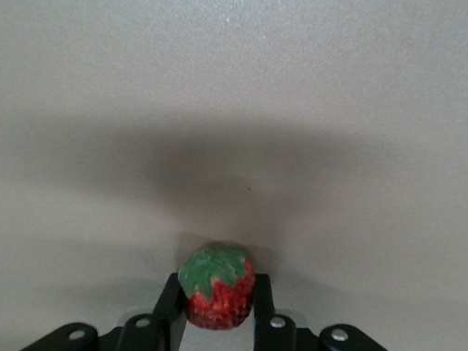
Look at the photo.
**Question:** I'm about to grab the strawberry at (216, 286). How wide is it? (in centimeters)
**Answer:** Roughly 2.9 cm

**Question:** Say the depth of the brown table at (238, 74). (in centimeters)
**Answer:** Roughly 13.7 cm

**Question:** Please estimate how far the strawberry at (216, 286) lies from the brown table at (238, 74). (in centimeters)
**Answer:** Roughly 8.2 cm

